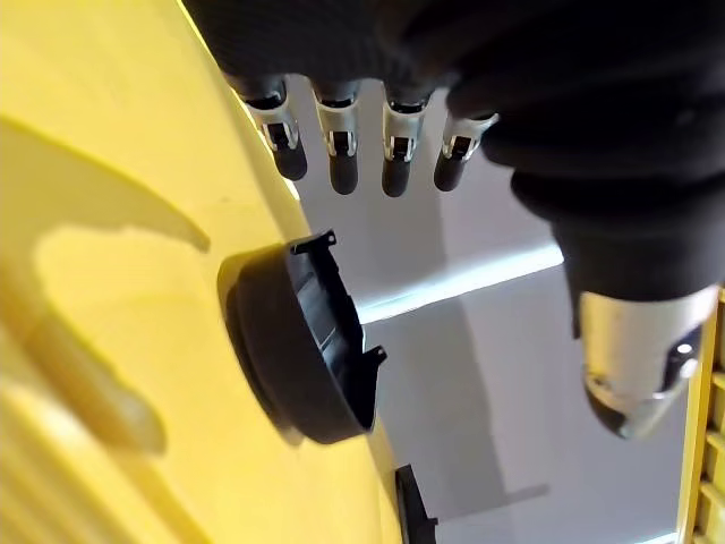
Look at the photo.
- range to pixel [150, 96]: 19 cm
- depth to pixel [40, 137]: 11 cm
- pixel [7, 239] z-depth: 9 cm
